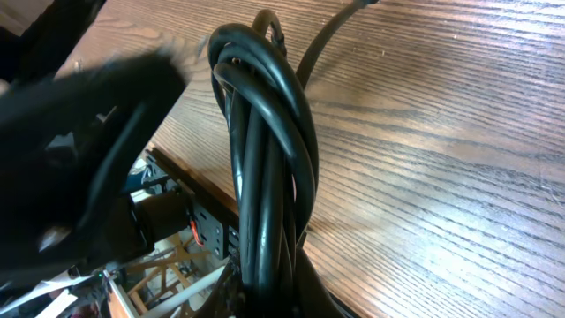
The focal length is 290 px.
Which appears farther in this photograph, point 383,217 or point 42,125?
point 383,217

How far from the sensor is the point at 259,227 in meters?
0.061

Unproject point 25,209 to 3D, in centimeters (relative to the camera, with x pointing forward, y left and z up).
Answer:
(8.1, 7.3, -1.5)

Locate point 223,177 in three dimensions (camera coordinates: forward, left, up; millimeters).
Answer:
(384, 75, -26)

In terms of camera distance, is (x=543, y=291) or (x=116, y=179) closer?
(x=116, y=179)

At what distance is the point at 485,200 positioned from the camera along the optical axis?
0.568 feet

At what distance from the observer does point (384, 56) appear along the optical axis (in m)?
0.192

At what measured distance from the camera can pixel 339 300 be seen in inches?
11.36

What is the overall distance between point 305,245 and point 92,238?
23.2 centimetres

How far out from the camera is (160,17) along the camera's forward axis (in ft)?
1.269

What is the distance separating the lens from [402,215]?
0.707ft

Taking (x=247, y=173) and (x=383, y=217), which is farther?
(x=383, y=217)

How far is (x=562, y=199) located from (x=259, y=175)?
0.175 meters

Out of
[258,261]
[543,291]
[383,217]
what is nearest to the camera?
[258,261]

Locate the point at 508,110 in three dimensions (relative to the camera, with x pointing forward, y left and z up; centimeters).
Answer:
(15.4, -12.4, 2.5)

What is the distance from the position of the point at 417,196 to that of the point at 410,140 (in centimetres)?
4.1

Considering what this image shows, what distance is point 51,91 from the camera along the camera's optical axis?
0.063m

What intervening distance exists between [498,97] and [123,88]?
0.592 feet

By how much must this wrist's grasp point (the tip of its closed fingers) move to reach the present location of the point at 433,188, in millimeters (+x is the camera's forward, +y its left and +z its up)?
(99, -104, 14)

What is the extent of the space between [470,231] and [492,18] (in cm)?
12.6

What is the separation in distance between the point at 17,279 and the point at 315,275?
9.0 cm

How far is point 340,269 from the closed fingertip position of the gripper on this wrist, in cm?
20.5

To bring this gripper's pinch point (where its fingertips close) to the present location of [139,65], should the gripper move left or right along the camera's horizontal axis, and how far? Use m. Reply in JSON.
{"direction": "left", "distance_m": 0.033}

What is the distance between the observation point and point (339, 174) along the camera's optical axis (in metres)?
0.247

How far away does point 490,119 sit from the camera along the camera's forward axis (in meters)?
0.160

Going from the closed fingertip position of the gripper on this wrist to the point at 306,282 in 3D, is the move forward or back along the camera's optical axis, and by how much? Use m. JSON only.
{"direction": "back", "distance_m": 0.027}

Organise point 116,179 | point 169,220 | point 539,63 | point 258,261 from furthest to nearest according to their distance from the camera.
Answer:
point 169,220
point 539,63
point 116,179
point 258,261
